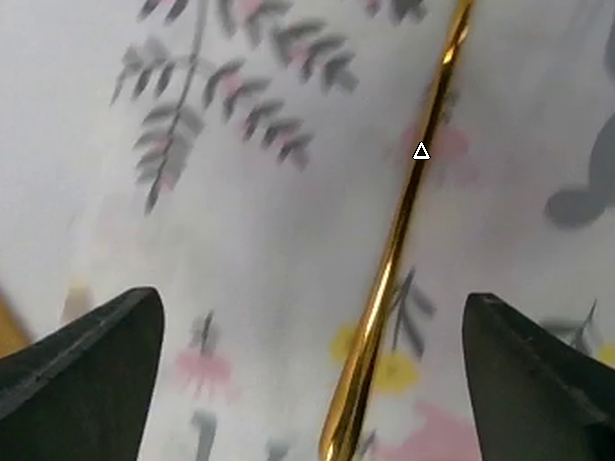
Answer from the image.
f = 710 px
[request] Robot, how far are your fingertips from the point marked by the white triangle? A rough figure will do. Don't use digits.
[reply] Fifty-eight millimetres.
